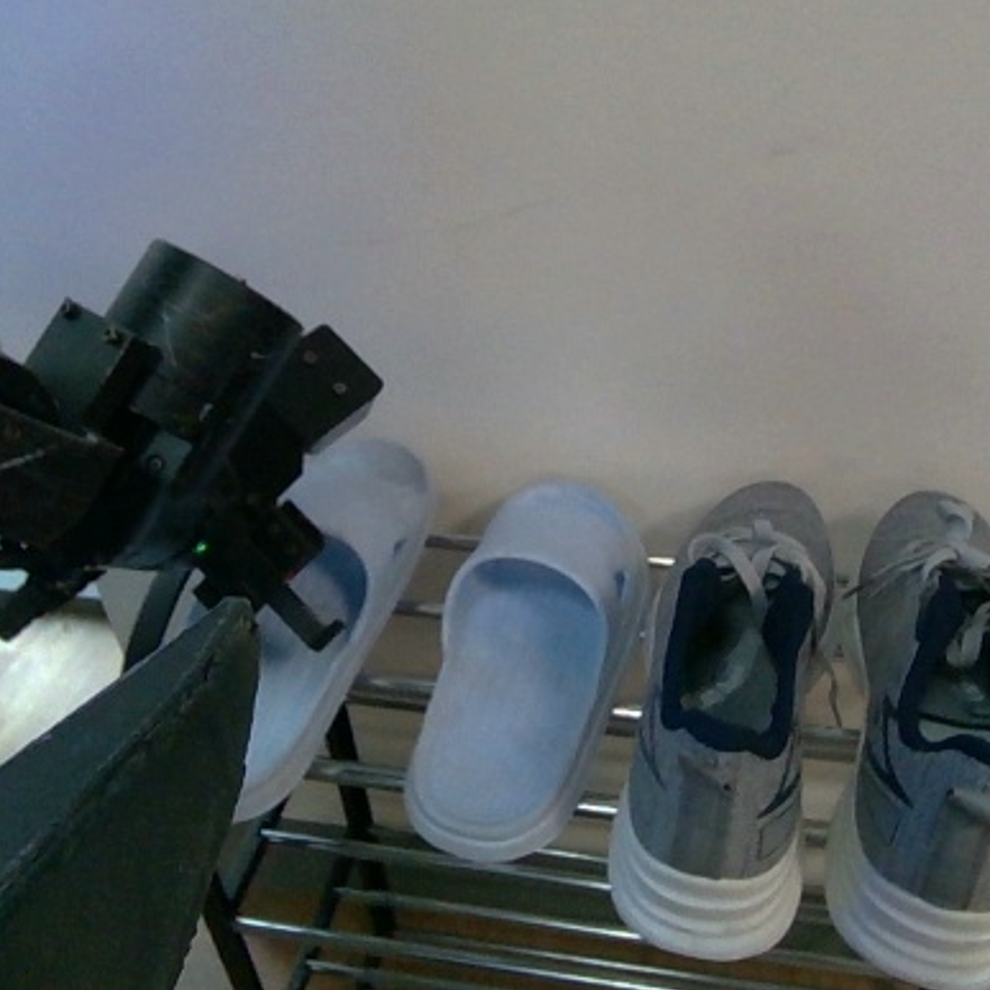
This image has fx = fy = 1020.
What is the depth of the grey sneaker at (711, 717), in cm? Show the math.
Physical size ≈ 6.2 cm
Edges: (642, 710), (797, 726)
Size in pixels = √((797 - 642)² + (726 - 710)²) = 156 px
Distance = focal length × physical size / size in pixels = 1020 × 6.2 / 156 = 40.5 cm
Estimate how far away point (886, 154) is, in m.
0.50
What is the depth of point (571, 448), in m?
0.61
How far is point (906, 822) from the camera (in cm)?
39.1
